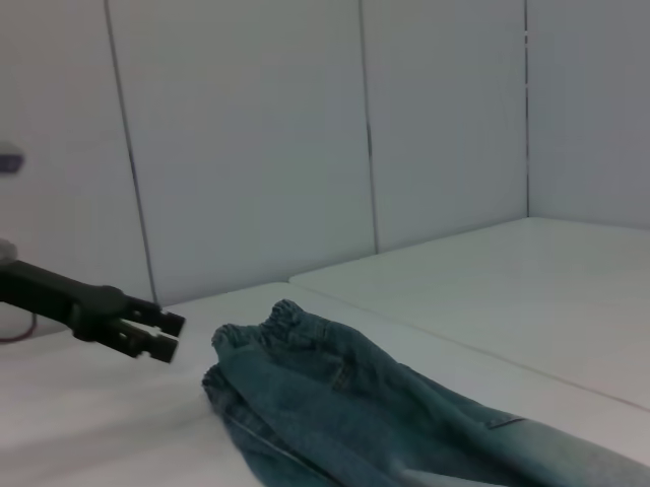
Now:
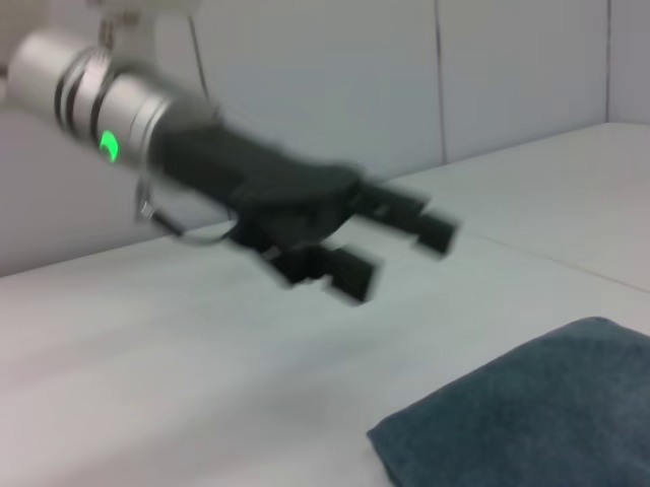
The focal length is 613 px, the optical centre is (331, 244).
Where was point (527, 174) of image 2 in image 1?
[456, 265]
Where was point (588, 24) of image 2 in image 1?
[506, 127]
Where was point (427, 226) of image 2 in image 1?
moved
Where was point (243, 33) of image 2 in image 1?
[174, 123]
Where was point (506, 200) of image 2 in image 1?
[436, 291]
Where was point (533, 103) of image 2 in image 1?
[459, 199]
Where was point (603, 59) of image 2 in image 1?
[521, 159]
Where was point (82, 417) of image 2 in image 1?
out of view
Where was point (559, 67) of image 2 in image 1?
[481, 165]
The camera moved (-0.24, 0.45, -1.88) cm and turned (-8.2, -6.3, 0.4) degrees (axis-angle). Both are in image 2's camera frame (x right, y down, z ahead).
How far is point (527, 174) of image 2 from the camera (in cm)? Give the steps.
In image 1: (456, 265)
Lens distortion: small
Without the rotation = (456, 265) rotated by (8.2, 6.3, -0.4) degrees = (529, 175)
Shift in x = 529 - 527 = 2 px, too small to triangulate
Depth by eye ≈ 93.5 cm
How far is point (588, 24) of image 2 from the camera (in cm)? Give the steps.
In image 1: (506, 127)
Lens distortion: small
Without the rotation = (506, 127) rotated by (8.2, 6.3, -0.4) degrees = (589, 24)
Shift in x = 589 - 588 = 1 px, too small to triangulate
Depth by eye ≈ 107.2 cm
